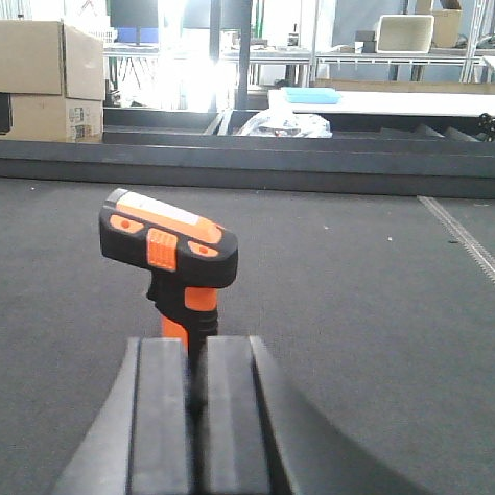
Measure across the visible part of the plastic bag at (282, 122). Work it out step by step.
Physical size: about 26.6 cm
Endpoints: (248, 122), (329, 124)
Size in pixels = sqrt((329 - 248)^2 + (124 - 122)^2) = 81 px
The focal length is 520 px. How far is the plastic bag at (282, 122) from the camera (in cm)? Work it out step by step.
Depth = focal length * physical size / size in pixels = 520 * 26.6 / 81 = 170.8 cm
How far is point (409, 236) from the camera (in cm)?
78.4
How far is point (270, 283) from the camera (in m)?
0.65
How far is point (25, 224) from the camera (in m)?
0.84
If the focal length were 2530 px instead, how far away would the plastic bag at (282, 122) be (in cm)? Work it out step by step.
Depth = focal length * physical size / size in pixels = 2530 * 26.6 / 81 = 830.8 cm
